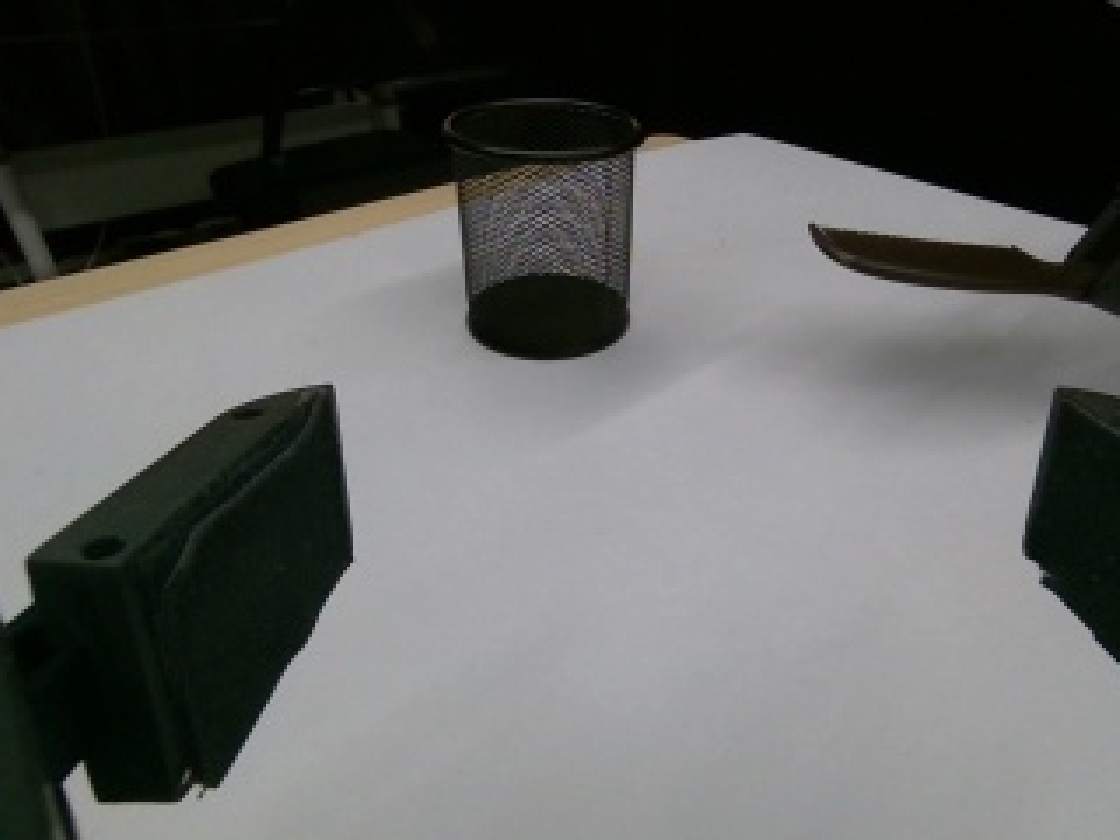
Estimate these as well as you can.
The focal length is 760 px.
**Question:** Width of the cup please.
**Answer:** 0.08 meters.

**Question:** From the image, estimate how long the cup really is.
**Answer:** 0.13 meters.

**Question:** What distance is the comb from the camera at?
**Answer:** 0.32 meters.

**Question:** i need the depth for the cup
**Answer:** 0.33 meters.

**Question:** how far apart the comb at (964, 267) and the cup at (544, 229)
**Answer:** 0.18 meters.

